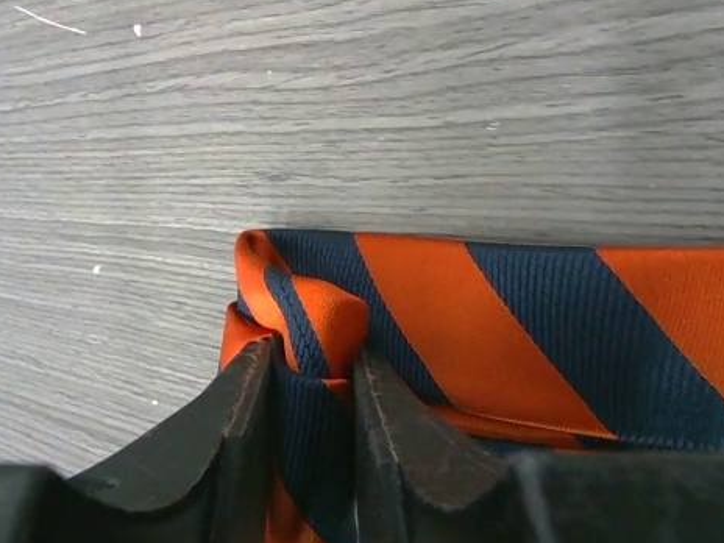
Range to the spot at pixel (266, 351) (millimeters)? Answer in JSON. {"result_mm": 137}
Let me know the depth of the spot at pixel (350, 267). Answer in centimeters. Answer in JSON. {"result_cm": 14.9}
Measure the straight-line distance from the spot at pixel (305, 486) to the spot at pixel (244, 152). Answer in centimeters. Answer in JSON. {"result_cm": 8.6}
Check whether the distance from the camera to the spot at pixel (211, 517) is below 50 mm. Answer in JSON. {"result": false}
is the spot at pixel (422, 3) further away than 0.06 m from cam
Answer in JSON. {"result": true}
